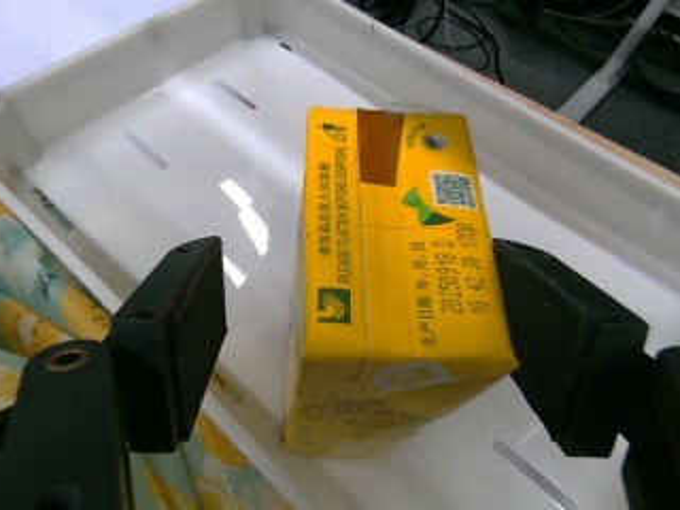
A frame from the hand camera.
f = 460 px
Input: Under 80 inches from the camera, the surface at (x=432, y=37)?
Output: Yes.
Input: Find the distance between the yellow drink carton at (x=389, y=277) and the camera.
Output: 3.6 inches.
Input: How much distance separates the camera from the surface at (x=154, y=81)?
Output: 10.2 inches.
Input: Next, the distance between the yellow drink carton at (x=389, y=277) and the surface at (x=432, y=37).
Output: 64.8 inches.
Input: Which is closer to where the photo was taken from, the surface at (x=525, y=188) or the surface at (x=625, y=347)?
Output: The surface at (x=625, y=347).
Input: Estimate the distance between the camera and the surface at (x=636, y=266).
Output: 9.2 inches.
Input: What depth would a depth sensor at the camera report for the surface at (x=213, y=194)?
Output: 9.0 inches.
